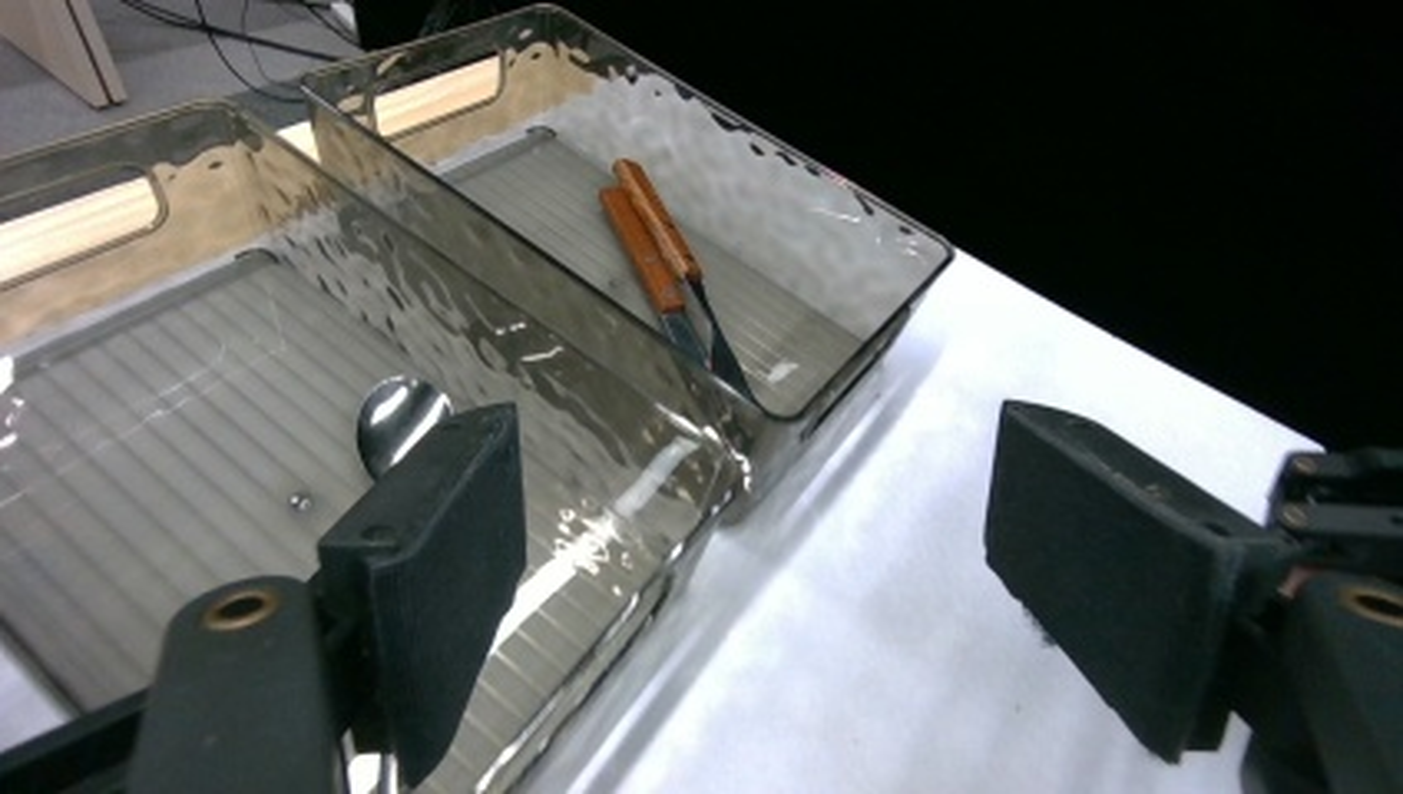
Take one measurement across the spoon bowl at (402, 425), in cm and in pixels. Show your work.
Actual size ≈ 3.7 cm
Edge pixels: (358, 455), (428, 385)
Size in the image = sqrt((428 - 358)^2 + (455 - 385)^2) = 99 px
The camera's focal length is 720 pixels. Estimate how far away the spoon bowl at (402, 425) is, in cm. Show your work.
Depth = focal length * actual size / size in the image = 720 * 3.7 / 99 = 26.9 cm
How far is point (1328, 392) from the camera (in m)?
0.788
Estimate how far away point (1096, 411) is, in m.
0.393
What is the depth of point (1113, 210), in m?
0.833
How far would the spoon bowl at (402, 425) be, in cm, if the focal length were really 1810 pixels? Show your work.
Depth = focal length * actual size / size in the image = 1810 * 3.7 / 99 = 67.6 cm
